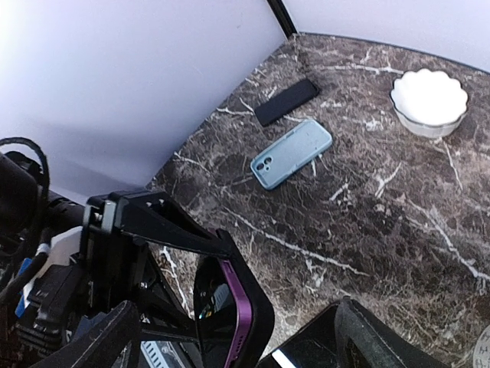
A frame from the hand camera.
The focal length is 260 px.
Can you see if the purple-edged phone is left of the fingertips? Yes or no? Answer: Yes.
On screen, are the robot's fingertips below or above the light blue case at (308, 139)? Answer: The robot's fingertips appear below the light blue case at (308, 139) in the shot.
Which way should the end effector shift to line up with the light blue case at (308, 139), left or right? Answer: Right, judging by the image.
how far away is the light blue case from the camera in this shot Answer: I'd say 46.3cm.
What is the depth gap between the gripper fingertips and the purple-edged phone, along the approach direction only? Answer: Still 4.3cm.
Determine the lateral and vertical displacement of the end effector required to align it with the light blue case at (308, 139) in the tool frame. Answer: The gripper should go 12.7cm to the right and 3.9cm down.
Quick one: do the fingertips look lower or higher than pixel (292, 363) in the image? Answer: The fingertips are higher in the image.
